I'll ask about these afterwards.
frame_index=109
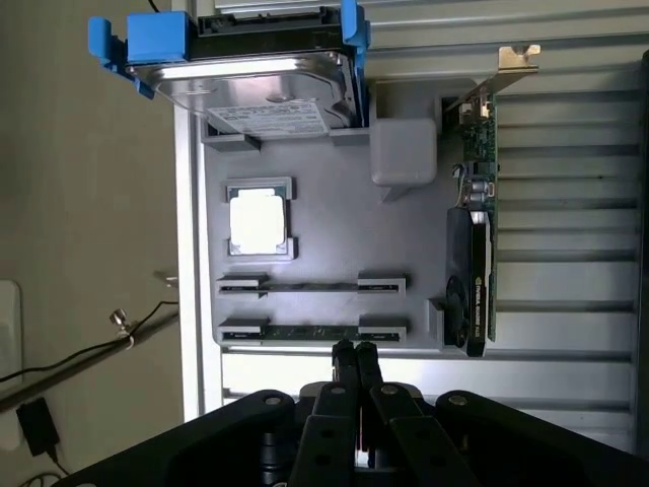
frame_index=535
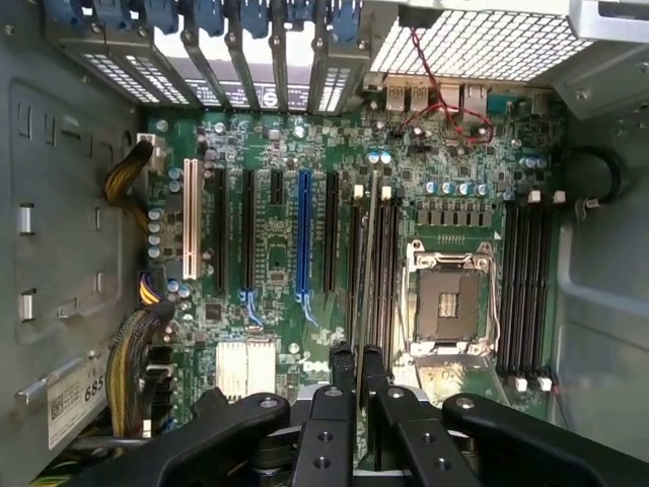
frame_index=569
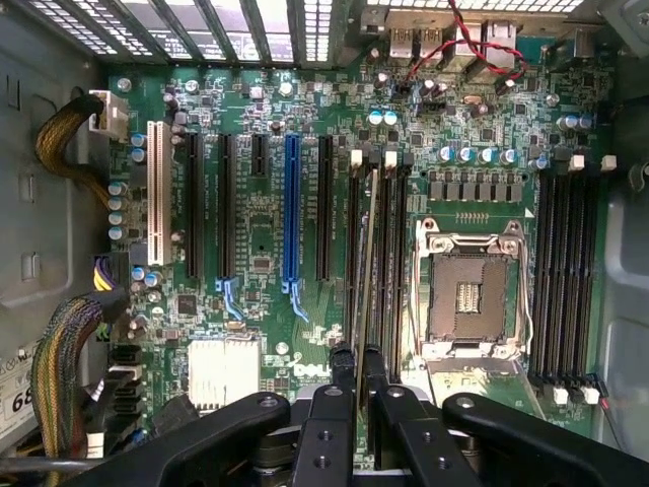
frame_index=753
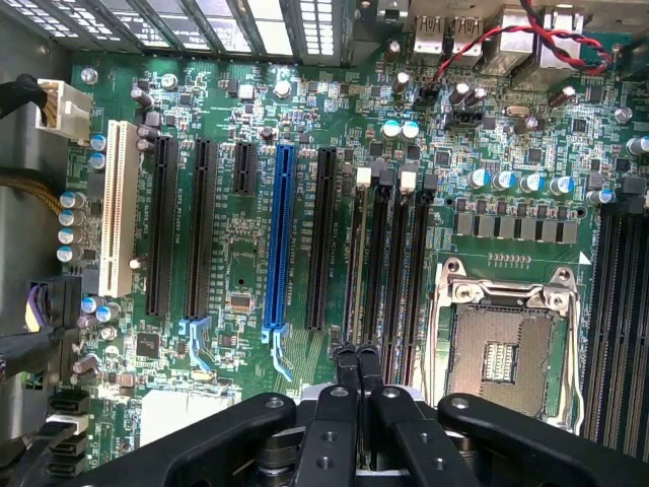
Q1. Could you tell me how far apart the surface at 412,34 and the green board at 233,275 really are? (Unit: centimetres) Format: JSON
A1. {"value_cm": 14.8}

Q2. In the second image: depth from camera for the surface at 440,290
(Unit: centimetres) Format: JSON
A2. {"value_cm": 31.2}

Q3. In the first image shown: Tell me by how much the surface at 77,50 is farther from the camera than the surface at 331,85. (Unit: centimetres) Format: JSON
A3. {"value_cm": 106.9}

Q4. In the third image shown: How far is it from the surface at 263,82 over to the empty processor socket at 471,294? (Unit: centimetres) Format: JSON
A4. {"value_cm": 19.0}

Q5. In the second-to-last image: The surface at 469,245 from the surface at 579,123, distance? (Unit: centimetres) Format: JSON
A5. {"value_cm": 10.1}

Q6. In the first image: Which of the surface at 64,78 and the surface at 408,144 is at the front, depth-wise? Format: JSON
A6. {"value": "surface at 408,144"}

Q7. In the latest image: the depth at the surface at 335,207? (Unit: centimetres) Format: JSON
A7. {"value_cm": 20.2}

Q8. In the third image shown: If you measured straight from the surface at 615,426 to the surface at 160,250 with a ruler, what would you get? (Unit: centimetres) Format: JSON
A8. {"value_cm": 30.2}

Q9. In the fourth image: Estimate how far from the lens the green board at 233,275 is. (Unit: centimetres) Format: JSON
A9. {"value_cm": 20.6}

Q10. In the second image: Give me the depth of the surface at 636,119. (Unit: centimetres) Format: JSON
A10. {"value_cm": 24.3}

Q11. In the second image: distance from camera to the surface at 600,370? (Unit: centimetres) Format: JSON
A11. {"value_cm": 27.3}

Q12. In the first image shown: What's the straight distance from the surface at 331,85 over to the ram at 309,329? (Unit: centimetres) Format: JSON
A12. {"value_cm": 18.9}

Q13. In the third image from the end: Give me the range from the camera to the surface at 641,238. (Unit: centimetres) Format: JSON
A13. {"value_cm": 24.4}

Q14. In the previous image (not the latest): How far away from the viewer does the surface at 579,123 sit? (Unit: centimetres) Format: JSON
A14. {"value_cm": 24.7}

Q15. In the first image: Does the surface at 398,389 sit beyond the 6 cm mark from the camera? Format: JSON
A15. {"value": true}

